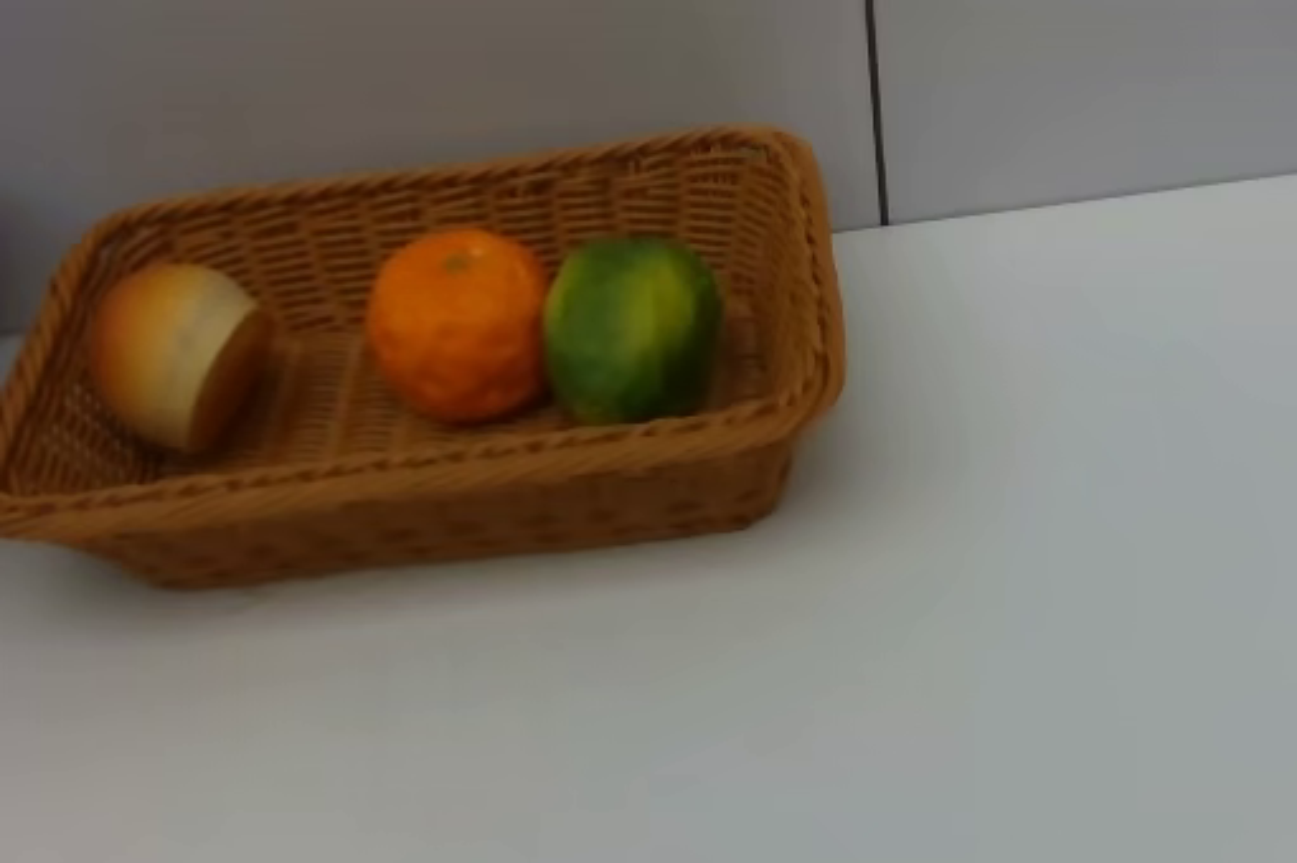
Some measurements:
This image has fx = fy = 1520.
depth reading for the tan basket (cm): 50.1
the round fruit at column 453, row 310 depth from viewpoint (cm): 56.6
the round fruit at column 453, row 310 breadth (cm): 6.5
